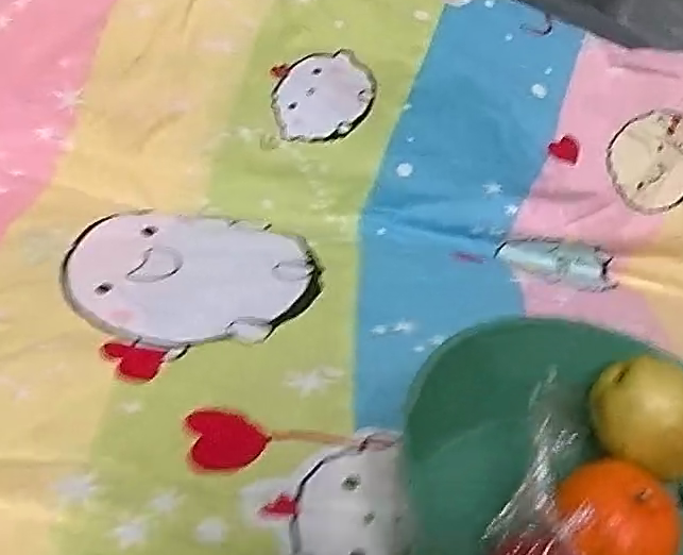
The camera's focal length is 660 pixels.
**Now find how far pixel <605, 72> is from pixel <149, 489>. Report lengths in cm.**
That's roughly 47.4 centimeters.

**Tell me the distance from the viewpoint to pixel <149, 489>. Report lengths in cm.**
Maybe 26.7 centimeters.

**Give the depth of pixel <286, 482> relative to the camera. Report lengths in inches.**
Somewhere near 11.2 inches.

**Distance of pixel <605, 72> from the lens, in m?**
Roughly 0.511 meters.

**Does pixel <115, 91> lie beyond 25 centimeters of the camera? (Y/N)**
Y

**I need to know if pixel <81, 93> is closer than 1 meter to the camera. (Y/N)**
Y

